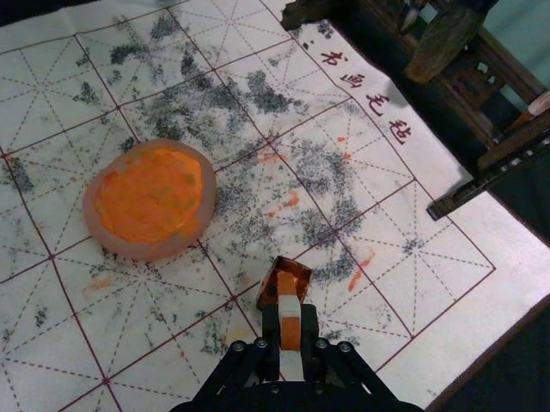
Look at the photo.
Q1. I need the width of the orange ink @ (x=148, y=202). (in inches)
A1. My estimate is 3.1 in.

